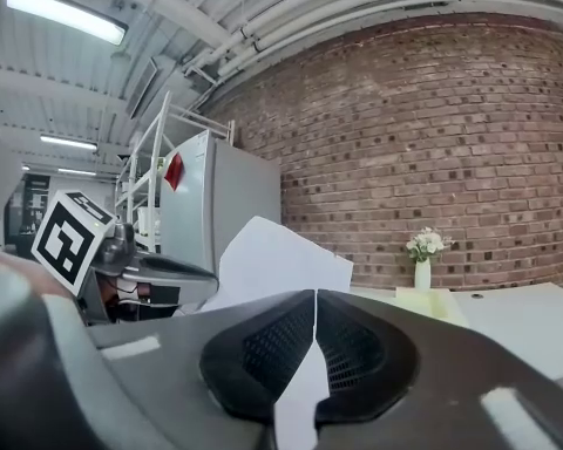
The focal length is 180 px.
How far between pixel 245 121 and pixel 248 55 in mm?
564

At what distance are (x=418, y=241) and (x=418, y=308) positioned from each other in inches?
11.19

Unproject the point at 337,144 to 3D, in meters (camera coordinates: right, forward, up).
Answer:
(0.317, 0.940, 0.474)

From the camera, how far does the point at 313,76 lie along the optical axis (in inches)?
39.79

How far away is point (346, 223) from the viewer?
0.93 meters

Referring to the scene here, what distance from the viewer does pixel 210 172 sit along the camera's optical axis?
707 millimetres

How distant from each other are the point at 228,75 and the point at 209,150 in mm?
1271

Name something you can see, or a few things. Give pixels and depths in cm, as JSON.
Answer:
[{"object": "paper", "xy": [276, 258], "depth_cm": 26.8}]

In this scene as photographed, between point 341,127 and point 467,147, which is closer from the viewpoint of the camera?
point 467,147

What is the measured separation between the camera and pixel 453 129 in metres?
0.55

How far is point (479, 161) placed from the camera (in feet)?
1.59

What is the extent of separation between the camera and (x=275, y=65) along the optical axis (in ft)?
4.06

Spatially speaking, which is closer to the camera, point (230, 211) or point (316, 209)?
point (230, 211)

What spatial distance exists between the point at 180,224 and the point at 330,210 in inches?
30.71

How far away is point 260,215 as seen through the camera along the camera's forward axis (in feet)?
3.21

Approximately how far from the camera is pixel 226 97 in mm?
1643

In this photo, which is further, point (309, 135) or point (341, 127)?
point (309, 135)

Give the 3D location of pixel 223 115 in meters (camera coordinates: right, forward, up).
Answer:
(-0.644, 1.655, 1.117)
